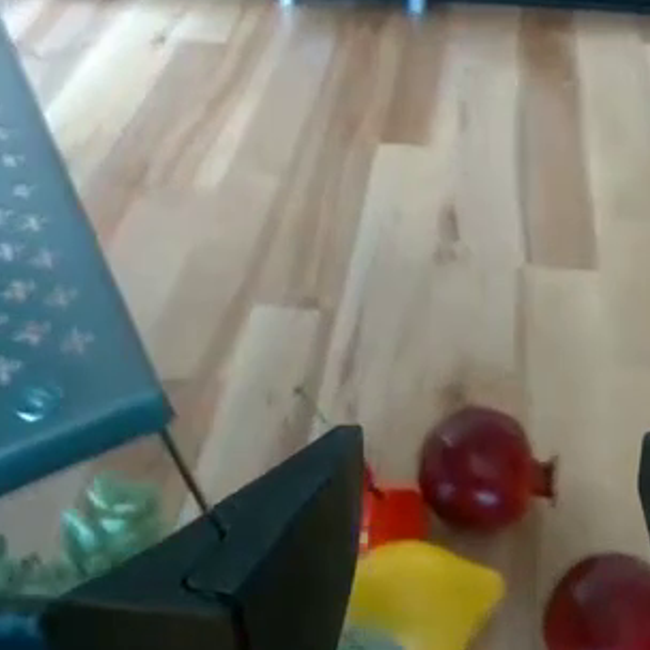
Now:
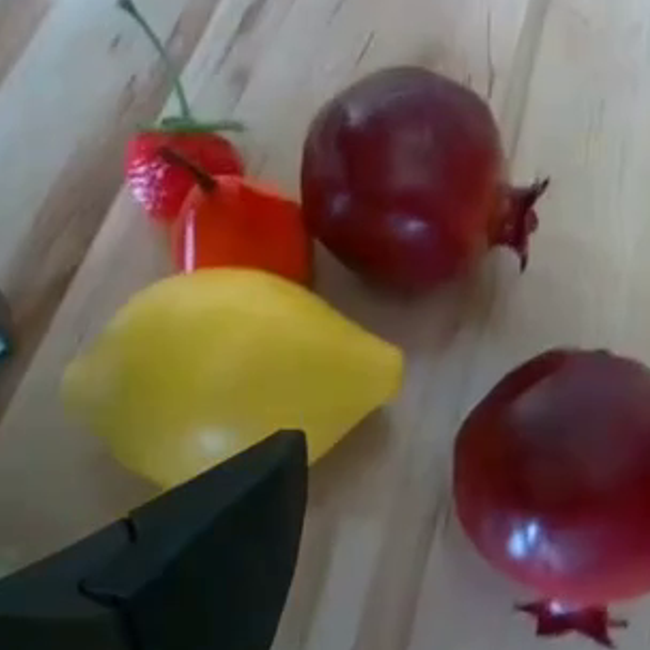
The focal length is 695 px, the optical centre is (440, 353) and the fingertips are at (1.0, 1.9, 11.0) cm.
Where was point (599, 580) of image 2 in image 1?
out of view
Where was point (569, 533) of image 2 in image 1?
out of view
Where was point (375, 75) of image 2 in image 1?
[451, 412]
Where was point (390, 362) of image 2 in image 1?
[495, 581]
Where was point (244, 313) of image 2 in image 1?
[414, 568]
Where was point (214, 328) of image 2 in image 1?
[399, 583]
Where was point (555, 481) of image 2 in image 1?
[605, 631]
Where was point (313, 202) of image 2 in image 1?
[427, 489]
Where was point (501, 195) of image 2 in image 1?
[535, 469]
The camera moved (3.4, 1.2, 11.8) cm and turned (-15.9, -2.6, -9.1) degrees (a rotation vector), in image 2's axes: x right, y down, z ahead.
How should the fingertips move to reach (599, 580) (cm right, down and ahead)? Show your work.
Match in image 1: out of view, so can't triangulate
Estimated depth ≈ 12.4 cm
Right of the camera = (x − centre x) × depth / focal length = (599 − 440) × 12.4 / 695 = 2.8 cm
Down from the camera = (y − centre y) × depth / focal length = (580 − 353) × 12.4 / 695 = 4.1 cm
Offset = (right, down, depth) − fingertips = (2.8, 4.1, 12.4) − (1.0, 1.9, 11.0) = (1.8, 2.2, 1.4) cm
Would the fingertips close on that exact spot? no
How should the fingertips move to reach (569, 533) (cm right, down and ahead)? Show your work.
Match in image 1: out of view, so can't triangulate
Estimated depth ≈ 12.1 cm
Right of the camera = (x − centre x) × depth / focal length = (569 − 440) × 12.1 / 695 = 2.2 cm
Down from the camera = (y − centre y) × depth / focal length = (533 − 353) × 12.1 / 695 = 3.1 cm
Offset = (right, down, depth) − fingertips = (2.2, 3.1, 12.1) − (1.0, 1.9, 11.0) = (1.2, 1.2, 1.1) cm
Would the fingertips close on that exact spot? maybe
